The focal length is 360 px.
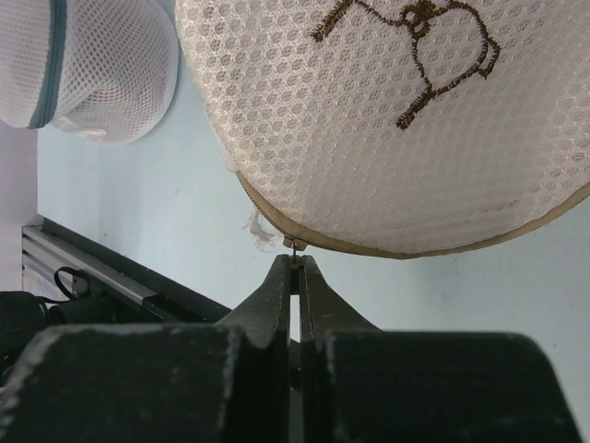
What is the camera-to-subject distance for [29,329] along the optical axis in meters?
0.351

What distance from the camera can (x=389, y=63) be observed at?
0.109 m

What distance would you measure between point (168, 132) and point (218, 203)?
0.338ft

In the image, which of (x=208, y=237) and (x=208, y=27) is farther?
(x=208, y=237)

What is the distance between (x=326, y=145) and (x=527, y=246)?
14.9cm

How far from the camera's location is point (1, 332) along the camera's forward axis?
13.29 inches

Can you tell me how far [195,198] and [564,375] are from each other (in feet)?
1.039

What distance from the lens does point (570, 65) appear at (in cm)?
10.8

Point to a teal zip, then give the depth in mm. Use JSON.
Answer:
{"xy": [51, 65], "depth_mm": 261}

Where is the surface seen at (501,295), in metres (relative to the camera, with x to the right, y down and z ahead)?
(0.118, 0.042, 0.210)

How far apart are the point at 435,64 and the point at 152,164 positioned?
35.4 cm

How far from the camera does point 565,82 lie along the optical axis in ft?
0.359

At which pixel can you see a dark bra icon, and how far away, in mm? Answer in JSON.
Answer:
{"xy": [415, 38], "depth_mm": 106}

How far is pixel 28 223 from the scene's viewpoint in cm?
63.2

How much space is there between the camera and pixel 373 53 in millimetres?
108

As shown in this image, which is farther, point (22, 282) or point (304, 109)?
point (22, 282)

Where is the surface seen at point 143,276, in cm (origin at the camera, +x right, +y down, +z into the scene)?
(-18.7, 6.3, 43.1)

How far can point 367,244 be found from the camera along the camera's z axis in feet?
0.433

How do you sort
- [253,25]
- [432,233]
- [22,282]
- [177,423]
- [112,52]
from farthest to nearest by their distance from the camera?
[22,282] → [112,52] → [432,233] → [253,25] → [177,423]
